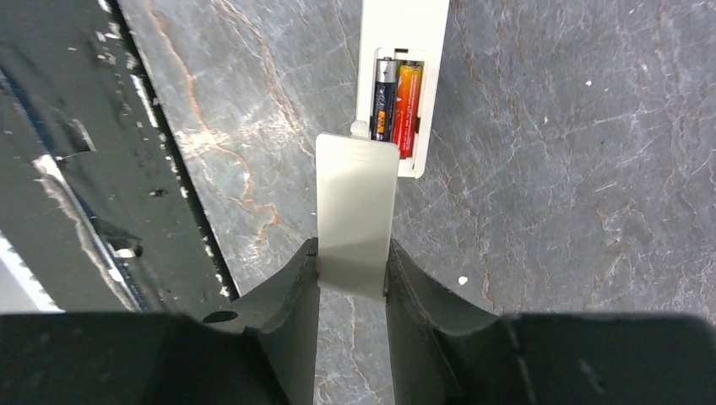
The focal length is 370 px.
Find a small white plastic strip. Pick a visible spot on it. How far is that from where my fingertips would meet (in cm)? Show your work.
Where the fingertips would meet: pixel (352, 245), depth ≈ 14.9 cm
Small white plastic strip: pixel (356, 160), depth ≈ 11.6 cm
Ahead = object depth − fingertip depth = 11.6 − 14.9 = -3.3 cm
Right of the fingertips ≈ 0.2 cm
Down from the fingertips ≈ -3.1 cm
Total distance = √(ahead² + right² + down²) = √((-3.3)² + 0.2² + (-3.1)²) = 4.5 cm
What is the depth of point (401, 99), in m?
0.169
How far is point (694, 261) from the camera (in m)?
0.242
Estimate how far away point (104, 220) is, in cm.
21.3
